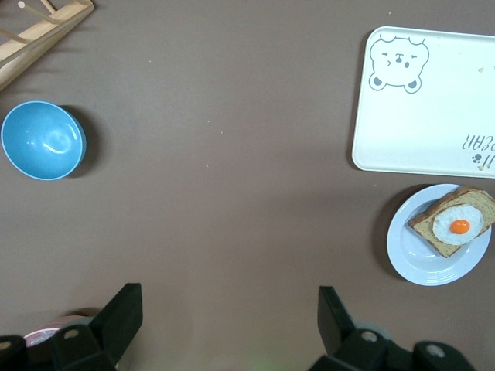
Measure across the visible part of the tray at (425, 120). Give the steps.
True size ≈ 26.8 cm
Opposite edges: (422, 173), (431, 31)
Apparent size = sqrt((431 - 422)^2 + (173 - 31)^2) = 142 px
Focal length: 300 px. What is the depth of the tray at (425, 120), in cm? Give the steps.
Distance from the camera = focal length * true size / apparent size = 300 * 26.8 / 142 = 56.6 cm
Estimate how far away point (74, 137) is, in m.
0.54
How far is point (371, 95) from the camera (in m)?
0.57
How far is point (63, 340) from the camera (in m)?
0.10
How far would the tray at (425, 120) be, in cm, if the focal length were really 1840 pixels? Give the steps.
Distance from the camera = focal length * true size / apparent size = 1840 * 26.8 / 142 = 347.3 cm
